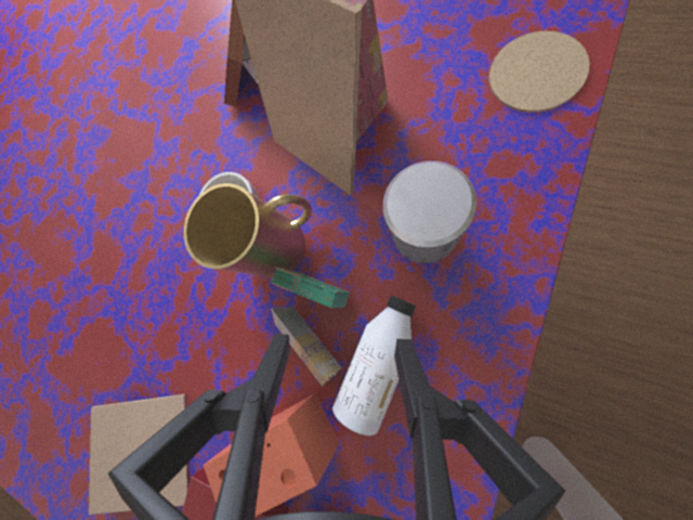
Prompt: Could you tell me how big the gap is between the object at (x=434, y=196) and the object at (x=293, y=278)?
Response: around 3.1 in

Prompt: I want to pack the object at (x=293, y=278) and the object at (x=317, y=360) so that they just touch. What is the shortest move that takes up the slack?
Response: around 1.0 in

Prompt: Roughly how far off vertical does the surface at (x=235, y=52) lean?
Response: around 49°

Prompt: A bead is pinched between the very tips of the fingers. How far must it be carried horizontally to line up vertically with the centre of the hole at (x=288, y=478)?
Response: around 6.5 in

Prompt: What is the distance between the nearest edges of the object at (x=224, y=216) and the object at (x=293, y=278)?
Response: around 0.3 in

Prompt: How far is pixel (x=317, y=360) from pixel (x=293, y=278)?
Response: around 3.6 in

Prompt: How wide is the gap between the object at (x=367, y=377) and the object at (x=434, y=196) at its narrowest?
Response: around 1.8 in

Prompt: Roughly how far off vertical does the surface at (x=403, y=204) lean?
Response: around 90°

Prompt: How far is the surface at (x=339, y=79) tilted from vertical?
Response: around 23°

